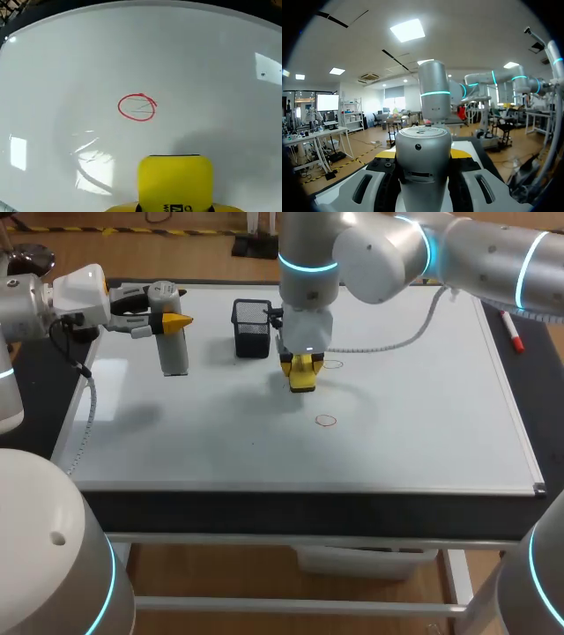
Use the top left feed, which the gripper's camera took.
Input: Work out how far the board @ (x=256, y=123) is from the camera's viewpoint.
Output: Roughly 14.4 cm from the viewpoint.
Input: I want the depth gap: how far behind the spot at (x=183, y=165) is the red circle @ (x=136, y=108)?
Output: Something like 8.2 cm.
Input: Distance of the spot at (x=111, y=37) from the lens?
Output: Maybe 19.9 cm.
Input: I need to know which of the spot at (x=214, y=137) and the spot at (x=49, y=80) is farther from the camera.
Output: The spot at (x=49, y=80) sits farther back.
Input: What's the camera depth reading for the spot at (x=127, y=68)?
Output: 18.5 cm or so.
Input: What is the depth value of the spot at (x=96, y=85)?
Output: Approximately 18.8 cm.
Input: How distant is the board @ (x=256, y=123) from the red circle @ (x=136, y=108)?
Output: Best guess: 13.2 cm.
